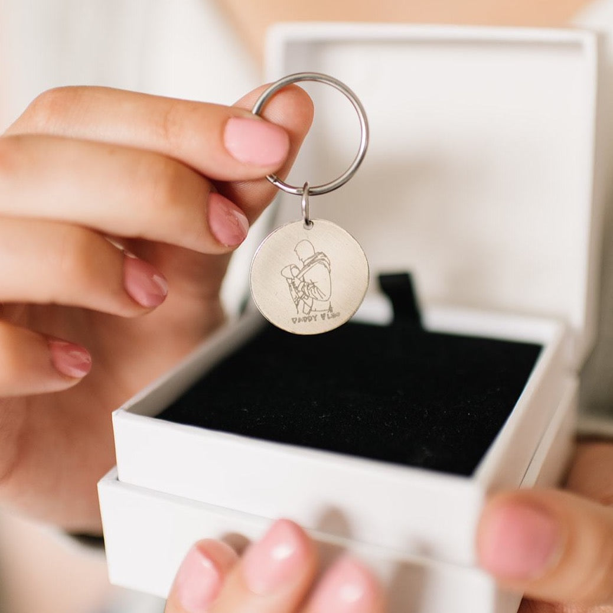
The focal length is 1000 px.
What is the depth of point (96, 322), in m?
0.26
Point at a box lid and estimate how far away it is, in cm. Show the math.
Pixel: (456, 161)
Edge pixels: (275, 26), (597, 274)
Size in pixels = sqrt((597 - 275)^2 + (274 - 26)^2) = 406 px
Actual size ≈ 11.4 cm
Depth = focal length * actual size / size in pixels = 1000 * 11.4 / 406 = 28.1 cm
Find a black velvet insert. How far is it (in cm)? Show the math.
Pixel: (368, 393)
Edge pixels: (172, 405), (518, 393)
Size in pixels = sqrt((518 - 172)^2 + (405 - 393)^2) = 346 px
Actual size ≈ 7.8 cm
Depth = focal length * actual size / size in pixels = 1000 * 7.8 / 346 = 22.5 cm
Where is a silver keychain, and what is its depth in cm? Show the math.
Pixel: (311, 248)
Edge pixels: (306, 333), (320, 74)
Size in pixels = sqrt((320 - 306)^2 + (333 - 74)^2) = 259 px
Actual size ≈ 5.7 cm
Depth = focal length * actual size / size in pixels = 1000 * 5.7 / 259 = 22.0 cm
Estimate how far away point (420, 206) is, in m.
0.29
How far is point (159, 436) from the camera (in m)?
0.20
